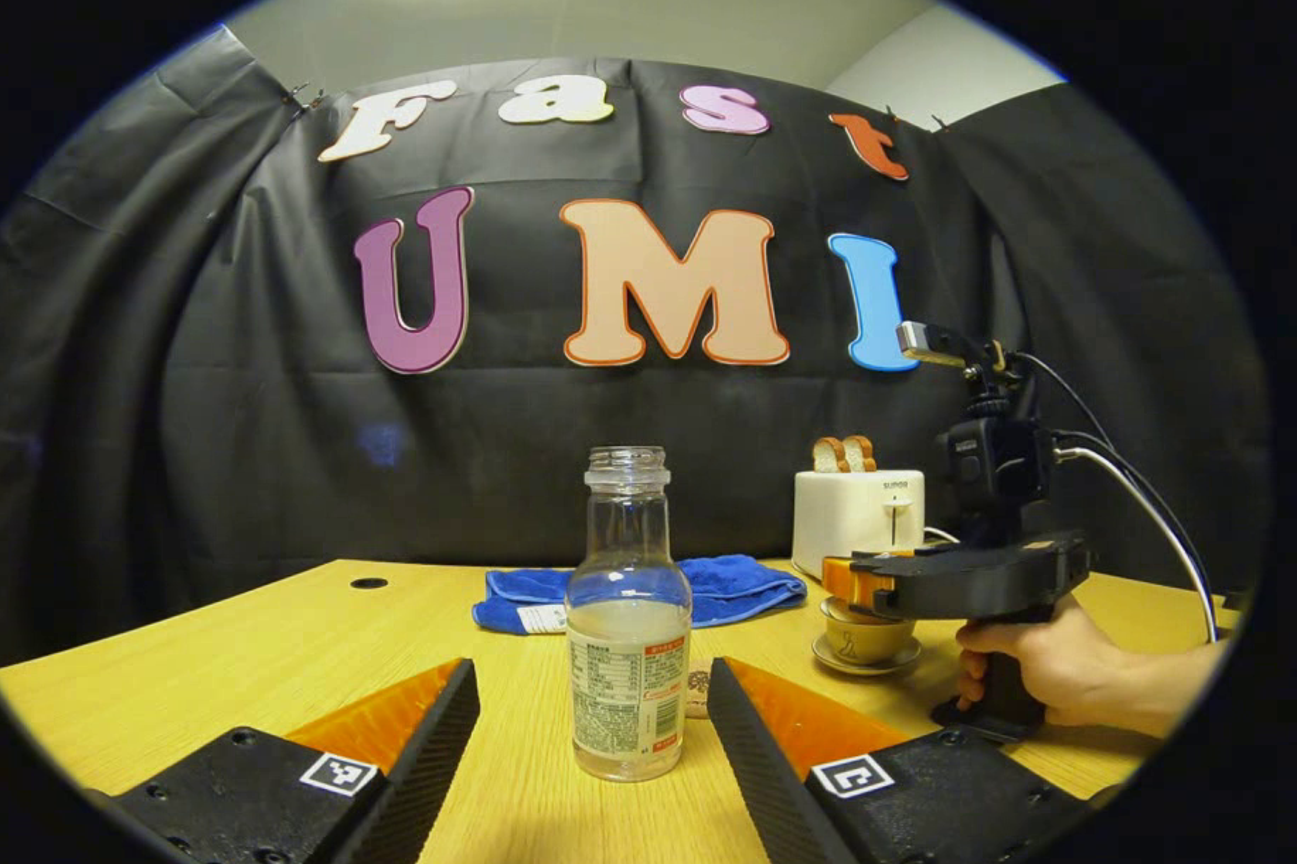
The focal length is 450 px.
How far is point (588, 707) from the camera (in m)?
0.188
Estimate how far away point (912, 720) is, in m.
0.196
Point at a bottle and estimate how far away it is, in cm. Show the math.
Pixel: (626, 591)
Endpoints: (567, 614), (690, 614)
Span in pixels = 690 - 567 = 123 px
Real span: about 5.3 cm
Distance = focal length * real span / span in pixels = 450 * 5.3 / 123 = 19.4 cm
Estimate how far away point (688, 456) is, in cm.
63.6
